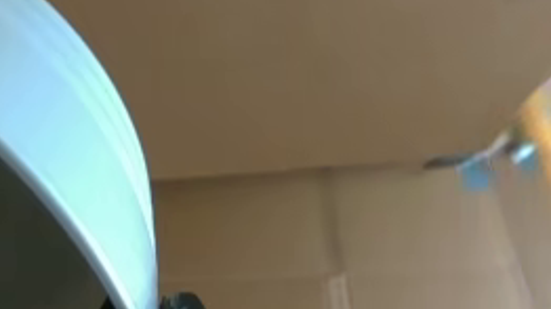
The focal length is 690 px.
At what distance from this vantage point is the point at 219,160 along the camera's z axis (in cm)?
120.8

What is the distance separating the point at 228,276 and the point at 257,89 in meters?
0.492

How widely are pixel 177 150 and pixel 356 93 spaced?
311 mm

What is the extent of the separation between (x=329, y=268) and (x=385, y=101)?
424 mm

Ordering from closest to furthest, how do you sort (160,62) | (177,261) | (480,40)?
(160,62), (480,40), (177,261)

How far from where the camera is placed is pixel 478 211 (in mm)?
1474

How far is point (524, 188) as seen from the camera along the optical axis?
150.8 cm

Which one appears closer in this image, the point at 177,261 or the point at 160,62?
the point at 160,62

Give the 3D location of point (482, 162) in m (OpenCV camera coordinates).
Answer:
(0.419, 0.013, 1.518)

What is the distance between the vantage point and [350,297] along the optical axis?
54.23 inches

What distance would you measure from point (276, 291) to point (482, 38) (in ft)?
2.094

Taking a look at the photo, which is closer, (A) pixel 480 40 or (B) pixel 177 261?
(A) pixel 480 40

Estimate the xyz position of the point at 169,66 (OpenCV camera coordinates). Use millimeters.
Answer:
(-144, -119, 910)

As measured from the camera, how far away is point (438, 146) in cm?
130.6

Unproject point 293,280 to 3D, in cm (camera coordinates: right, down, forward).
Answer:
(2.8, 24.0, 137.2)

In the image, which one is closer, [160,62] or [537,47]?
[160,62]

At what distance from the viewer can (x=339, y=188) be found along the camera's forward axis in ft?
4.743

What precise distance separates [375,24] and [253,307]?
66.7 cm

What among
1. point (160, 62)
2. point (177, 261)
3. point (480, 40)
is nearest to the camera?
point (160, 62)

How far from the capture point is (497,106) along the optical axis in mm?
1177

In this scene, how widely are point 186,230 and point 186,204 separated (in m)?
0.051

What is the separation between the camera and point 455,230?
1.453 metres

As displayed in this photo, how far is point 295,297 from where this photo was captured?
1.363 meters
